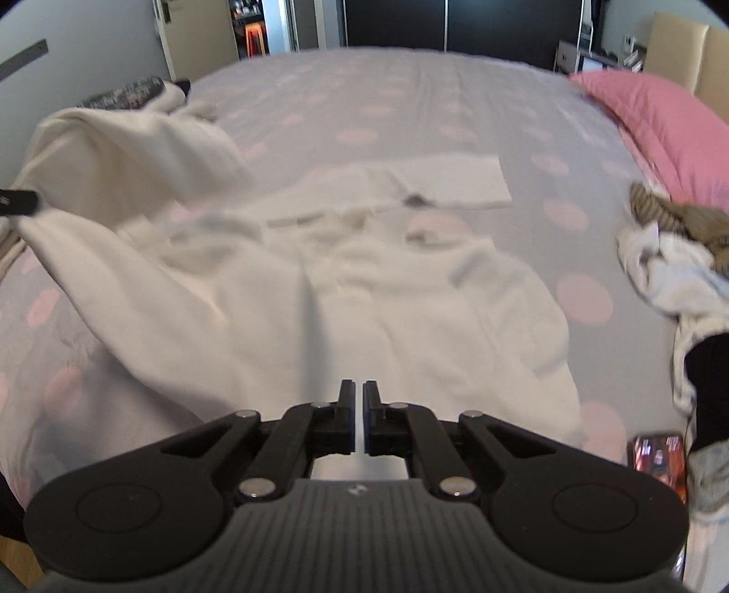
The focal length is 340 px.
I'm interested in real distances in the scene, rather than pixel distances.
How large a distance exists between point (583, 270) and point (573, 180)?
0.221 m

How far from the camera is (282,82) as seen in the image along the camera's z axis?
81.6 cm

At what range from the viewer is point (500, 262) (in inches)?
12.23

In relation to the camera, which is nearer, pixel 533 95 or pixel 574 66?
pixel 533 95

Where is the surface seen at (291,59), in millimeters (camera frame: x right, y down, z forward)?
(-285, -998, 1084)

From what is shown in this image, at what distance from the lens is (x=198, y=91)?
910 millimetres

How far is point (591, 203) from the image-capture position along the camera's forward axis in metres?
0.402

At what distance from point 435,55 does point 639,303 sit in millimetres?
1258

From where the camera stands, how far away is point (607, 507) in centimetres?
4.2

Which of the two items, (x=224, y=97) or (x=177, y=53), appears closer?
(x=224, y=97)

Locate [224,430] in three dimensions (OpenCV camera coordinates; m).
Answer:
(-0.036, 0.032, 0.080)

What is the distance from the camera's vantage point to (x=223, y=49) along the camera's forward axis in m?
1.876

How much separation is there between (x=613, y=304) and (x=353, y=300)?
0.272 m

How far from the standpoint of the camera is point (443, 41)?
1715mm

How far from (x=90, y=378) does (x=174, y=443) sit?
11.50 inches

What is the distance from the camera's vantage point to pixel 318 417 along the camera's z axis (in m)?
0.097

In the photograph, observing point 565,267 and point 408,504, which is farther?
point 565,267

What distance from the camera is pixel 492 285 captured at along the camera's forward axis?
0.974ft

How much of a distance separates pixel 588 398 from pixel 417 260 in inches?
7.66

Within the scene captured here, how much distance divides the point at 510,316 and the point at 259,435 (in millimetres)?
256

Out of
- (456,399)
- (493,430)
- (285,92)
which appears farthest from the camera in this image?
(285,92)

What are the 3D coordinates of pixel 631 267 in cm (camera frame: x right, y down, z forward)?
(31.4, -4.7, 30.5)

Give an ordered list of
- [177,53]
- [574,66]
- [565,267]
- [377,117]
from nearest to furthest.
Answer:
[565,267] < [377,117] < [574,66] < [177,53]
